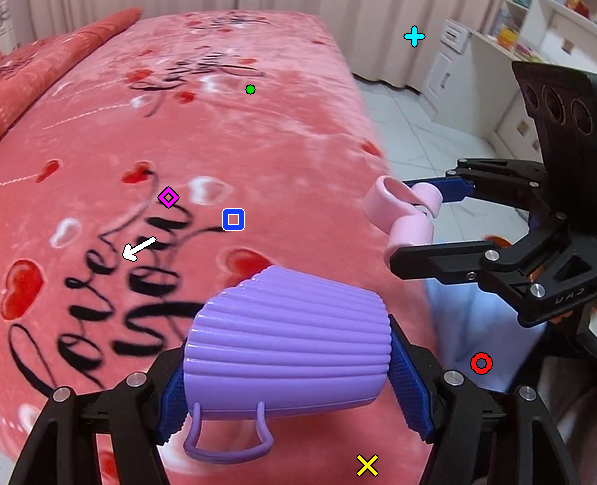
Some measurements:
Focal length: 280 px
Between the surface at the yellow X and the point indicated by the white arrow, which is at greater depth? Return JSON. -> {"estimate": "point indicated by the white arrow"}
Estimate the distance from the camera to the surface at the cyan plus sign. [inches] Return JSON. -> {"estimate_in": 55.2}
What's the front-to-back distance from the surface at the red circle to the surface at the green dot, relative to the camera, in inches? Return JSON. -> {"estimate_in": 9.1}
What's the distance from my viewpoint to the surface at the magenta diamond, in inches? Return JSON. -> {"estimate_in": 12.3}
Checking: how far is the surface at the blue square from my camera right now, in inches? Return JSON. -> {"estimate_in": 11.9}
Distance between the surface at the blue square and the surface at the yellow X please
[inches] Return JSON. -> {"estimate_in": 11.0}
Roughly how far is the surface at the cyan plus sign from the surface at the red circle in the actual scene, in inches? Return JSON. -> {"estimate_in": 79.2}
